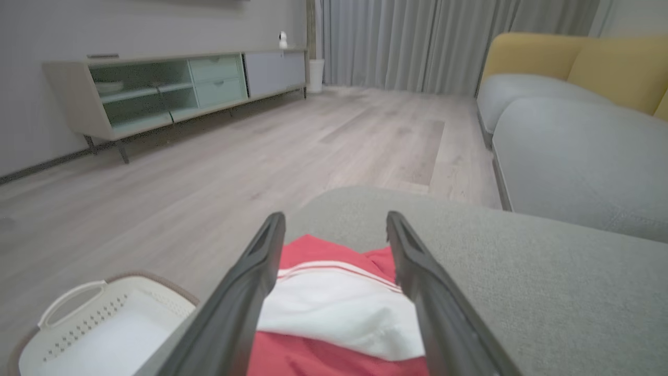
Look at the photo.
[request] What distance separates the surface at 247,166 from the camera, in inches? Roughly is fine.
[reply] About 51 inches.
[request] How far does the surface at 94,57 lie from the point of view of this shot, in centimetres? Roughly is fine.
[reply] About 113 centimetres.
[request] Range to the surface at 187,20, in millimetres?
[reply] About 1705 millimetres.
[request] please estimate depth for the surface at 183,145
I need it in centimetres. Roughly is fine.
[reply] About 154 centimetres.
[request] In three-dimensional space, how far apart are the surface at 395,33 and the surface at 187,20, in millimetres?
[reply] About 2365 millimetres.
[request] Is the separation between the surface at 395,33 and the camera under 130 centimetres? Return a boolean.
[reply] False
